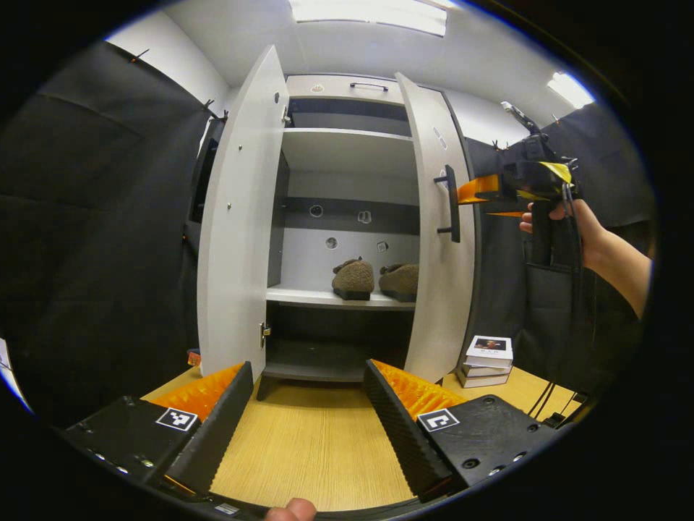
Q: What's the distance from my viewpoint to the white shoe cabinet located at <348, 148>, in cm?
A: About 56.8 cm
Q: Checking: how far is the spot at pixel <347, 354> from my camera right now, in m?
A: About 0.585 m
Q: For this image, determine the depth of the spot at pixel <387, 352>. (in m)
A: About 0.617 m
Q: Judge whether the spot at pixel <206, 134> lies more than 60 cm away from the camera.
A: Yes
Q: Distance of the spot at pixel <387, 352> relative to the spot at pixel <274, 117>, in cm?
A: About 73.3 cm
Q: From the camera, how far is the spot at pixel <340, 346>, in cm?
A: About 64.6 cm
